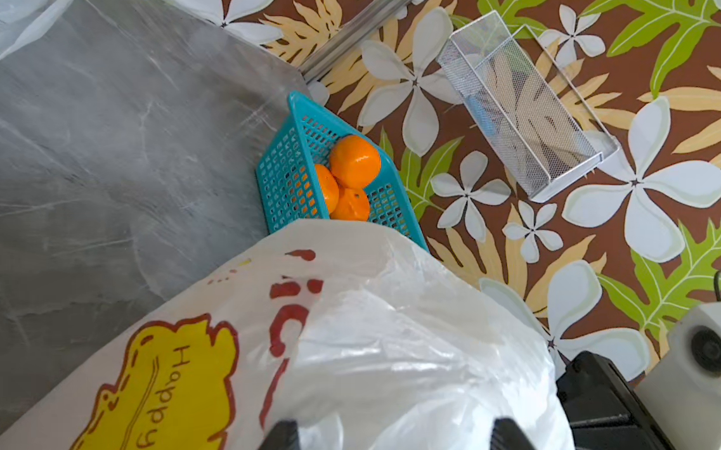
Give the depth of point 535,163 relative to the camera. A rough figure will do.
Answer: 60 centimeters
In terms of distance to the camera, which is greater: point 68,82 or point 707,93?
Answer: point 707,93
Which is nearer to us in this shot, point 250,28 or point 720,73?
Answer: point 720,73
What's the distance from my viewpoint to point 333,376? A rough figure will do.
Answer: 12 centimeters
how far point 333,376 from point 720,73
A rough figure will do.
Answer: 75 centimeters
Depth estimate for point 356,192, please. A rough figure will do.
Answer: 65 centimeters
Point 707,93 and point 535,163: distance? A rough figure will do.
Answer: 28 centimeters
